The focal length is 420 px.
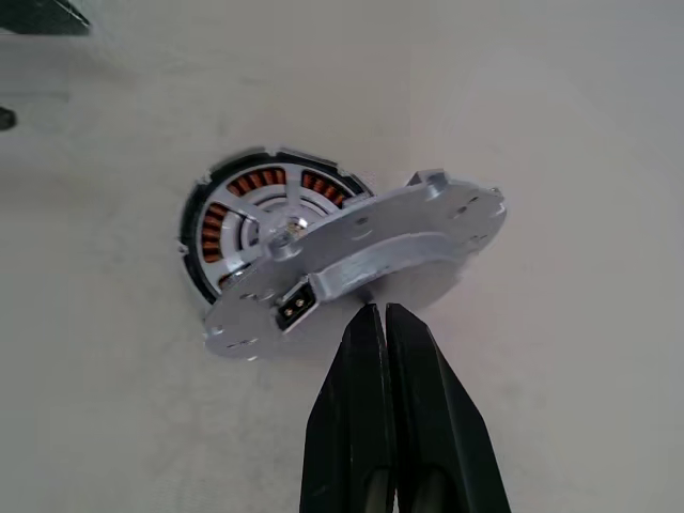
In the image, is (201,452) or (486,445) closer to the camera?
(486,445)

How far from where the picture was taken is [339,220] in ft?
0.283

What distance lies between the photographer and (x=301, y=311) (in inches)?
3.93

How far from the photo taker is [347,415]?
66 millimetres

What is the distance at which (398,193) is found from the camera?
3.41 inches

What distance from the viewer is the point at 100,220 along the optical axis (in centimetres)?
18.9

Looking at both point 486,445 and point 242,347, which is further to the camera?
point 242,347

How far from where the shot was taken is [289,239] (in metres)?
0.090

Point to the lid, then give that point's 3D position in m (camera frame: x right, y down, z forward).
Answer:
[363,251], at (0.006, 0.000, 0.098)

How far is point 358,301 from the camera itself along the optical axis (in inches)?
4.17

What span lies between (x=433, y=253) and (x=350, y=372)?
0.138 ft

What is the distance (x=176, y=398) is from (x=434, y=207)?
5.00 inches

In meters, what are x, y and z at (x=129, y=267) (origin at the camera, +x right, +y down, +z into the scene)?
(-0.091, 0.006, 0.183)

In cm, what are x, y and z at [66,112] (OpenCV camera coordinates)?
(-13.9, -7.2, 21.3)

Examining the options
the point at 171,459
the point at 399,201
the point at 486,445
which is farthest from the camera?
the point at 171,459

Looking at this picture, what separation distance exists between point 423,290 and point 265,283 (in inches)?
1.84

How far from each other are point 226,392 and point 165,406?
0.076ft

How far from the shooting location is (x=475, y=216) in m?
0.107
